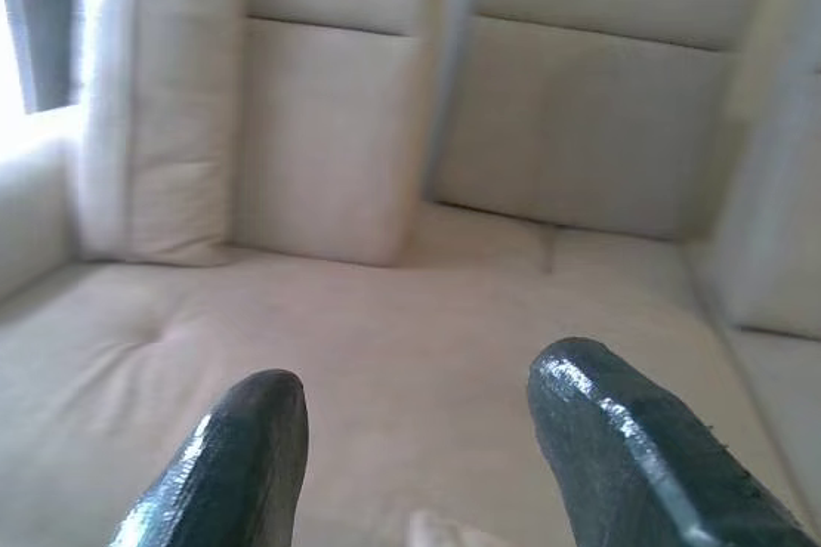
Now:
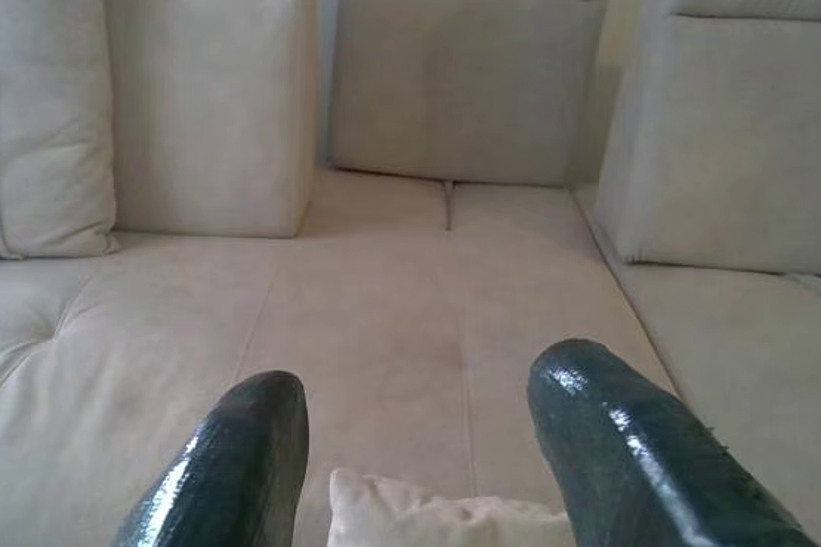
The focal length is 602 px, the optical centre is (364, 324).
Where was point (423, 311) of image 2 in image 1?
[516, 356]
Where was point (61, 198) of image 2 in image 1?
[181, 211]
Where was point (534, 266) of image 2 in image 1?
[636, 322]
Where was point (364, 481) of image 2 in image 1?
[447, 526]
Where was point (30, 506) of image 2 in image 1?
[124, 499]
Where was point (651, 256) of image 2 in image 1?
[767, 324]
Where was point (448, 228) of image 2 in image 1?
[548, 272]
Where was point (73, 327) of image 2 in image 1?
[179, 333]
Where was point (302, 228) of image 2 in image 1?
[400, 258]
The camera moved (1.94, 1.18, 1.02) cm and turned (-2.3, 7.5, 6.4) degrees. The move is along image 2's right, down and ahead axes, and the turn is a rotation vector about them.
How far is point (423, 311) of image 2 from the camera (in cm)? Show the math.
Same point in image 1: (516, 356)
Lens distortion: small
Corrected for the turn = (516, 356) rotated by (2.3, -7.5, -6.4) degrees = (436, 319)
Shift in x = 436 − 423 = 13 px
Pixels from centre = 436 − 364 = 72 px
Depth = (focal length × move right − pixels from centre × move ahead) / shift = (602 × 1.94 − 72 × 1.02) / 13 = (1167.88 − 73.44) / 13 = 1094.44 / 13 = 84.2 cm
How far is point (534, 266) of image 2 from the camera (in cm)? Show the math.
Same point in image 1: (636, 322)
Lens distortion: small
Corrected for the turn = (636, 322) rotated by (2.3, -7.5, -6.4) degrees = (543, 274)
Shift in x = 543 − 534 = 9 px, too small to triangulate
Depth ≈ 98.2 cm
